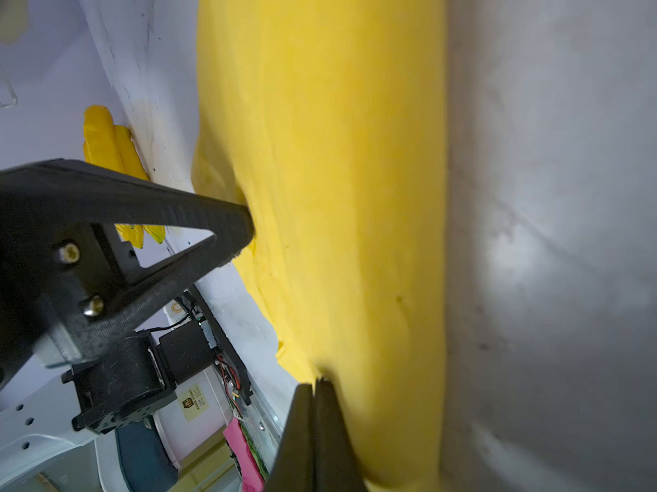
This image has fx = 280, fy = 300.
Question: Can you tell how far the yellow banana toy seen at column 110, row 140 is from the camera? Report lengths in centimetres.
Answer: around 35.8cm

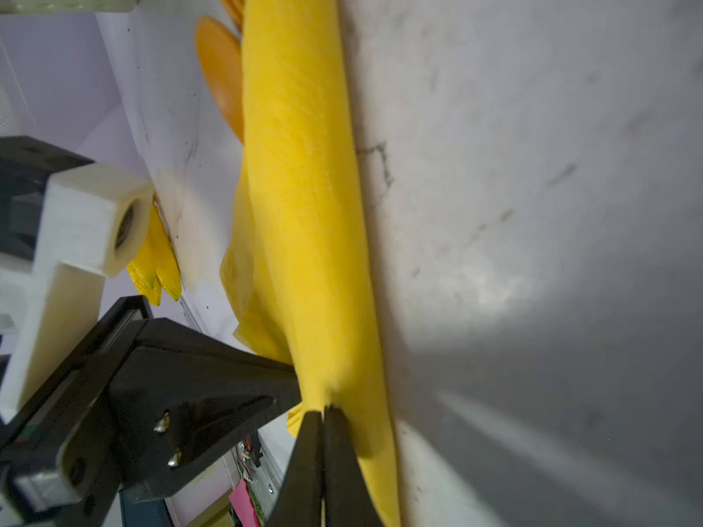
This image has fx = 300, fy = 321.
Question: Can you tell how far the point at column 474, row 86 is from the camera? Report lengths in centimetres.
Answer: around 5.0cm

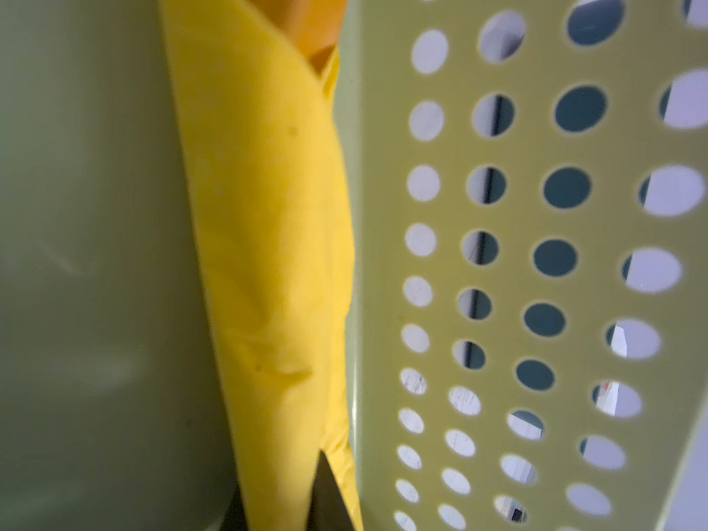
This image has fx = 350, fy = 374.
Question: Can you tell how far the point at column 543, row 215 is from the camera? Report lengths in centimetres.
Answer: around 8.9cm

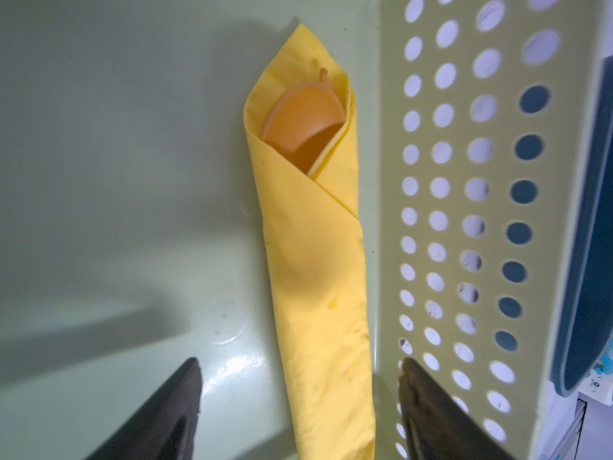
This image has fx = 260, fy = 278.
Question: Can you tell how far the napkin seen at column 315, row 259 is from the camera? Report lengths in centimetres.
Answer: around 10.4cm

